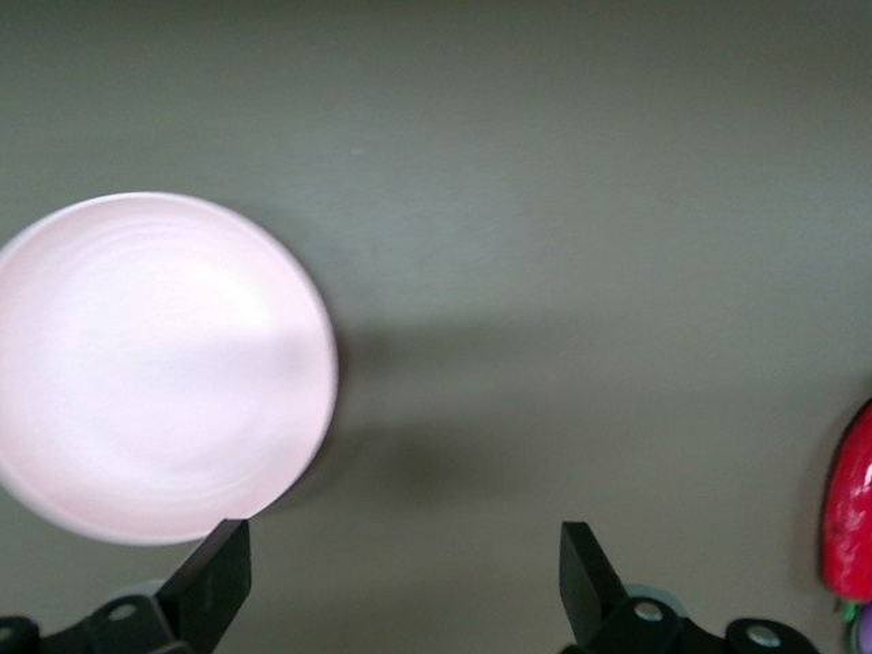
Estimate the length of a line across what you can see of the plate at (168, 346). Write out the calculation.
Physical size ≈ 20.0 cm
Edges: (168, 194), (168, 542)
Size in pixels = 542 - 194 = 348 px
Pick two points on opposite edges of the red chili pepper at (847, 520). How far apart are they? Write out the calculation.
Physical size ≈ 11.6 cm
Edges: (847, 427), (847, 598)
Size in pixels = 598 - 427 = 171 px
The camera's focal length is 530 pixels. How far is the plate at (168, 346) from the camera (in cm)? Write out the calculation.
Distance from the camera = focal length · physical size / size in pixels = 530 · 20.0 / 348 = 30.5 cm
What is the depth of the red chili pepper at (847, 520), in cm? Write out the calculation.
Distance from the camera = focal length · physical size / size in pixels = 530 · 11.6 / 171 = 36.0 cm
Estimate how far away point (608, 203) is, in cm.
33.8
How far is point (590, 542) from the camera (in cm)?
13.4
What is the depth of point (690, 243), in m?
0.344
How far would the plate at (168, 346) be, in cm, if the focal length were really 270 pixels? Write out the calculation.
Distance from the camera = focal length · physical size / size in pixels = 270 · 20.0 / 348 = 15.5 cm
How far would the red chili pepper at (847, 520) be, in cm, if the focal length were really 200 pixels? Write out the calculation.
Distance from the camera = focal length · physical size / size in pixels = 200 · 11.6 / 171 = 13.6 cm
